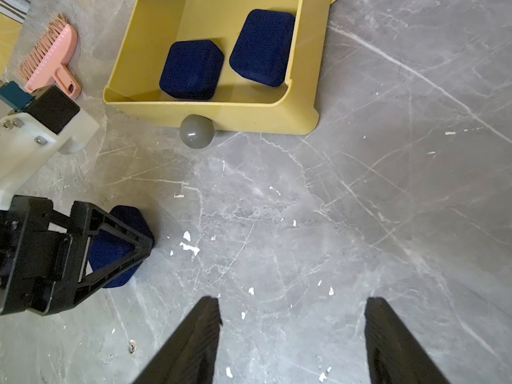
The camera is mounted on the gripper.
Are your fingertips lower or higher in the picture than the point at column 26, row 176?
lower
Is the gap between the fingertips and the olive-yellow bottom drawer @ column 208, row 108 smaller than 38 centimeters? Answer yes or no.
yes
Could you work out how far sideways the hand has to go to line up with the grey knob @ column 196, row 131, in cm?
left: 8
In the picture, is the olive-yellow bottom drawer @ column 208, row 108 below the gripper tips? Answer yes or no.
no
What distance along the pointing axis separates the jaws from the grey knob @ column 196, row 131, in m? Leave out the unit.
0.16
